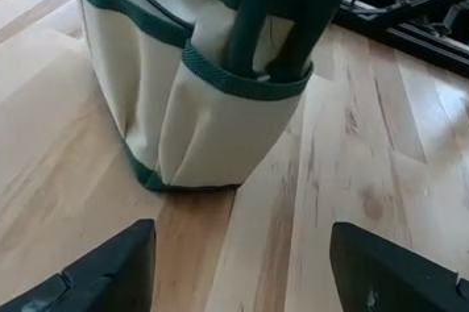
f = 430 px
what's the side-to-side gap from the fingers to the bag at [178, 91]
Should be 2.5 centimeters left.
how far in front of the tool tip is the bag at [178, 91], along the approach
About 12.7 centimeters along the axis.
